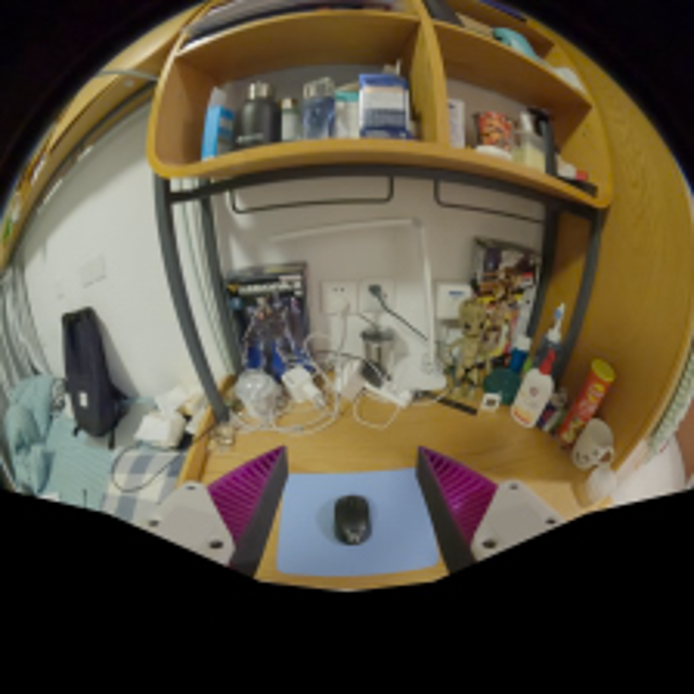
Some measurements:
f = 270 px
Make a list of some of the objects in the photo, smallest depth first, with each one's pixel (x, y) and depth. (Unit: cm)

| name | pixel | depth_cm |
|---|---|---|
| blue mouse pad | [404, 540] | 35.7 |
| black computer mouse | [351, 512] | 37.0 |
| white bottle | [534, 391] | 49.1 |
| white power strip | [401, 398] | 61.5 |
| white power adapter | [348, 382] | 61.7 |
| gold robot figurine | [472, 370] | 62.5 |
| white power adapter | [298, 382] | 64.2 |
| white desk lamp | [413, 373] | 70.8 |

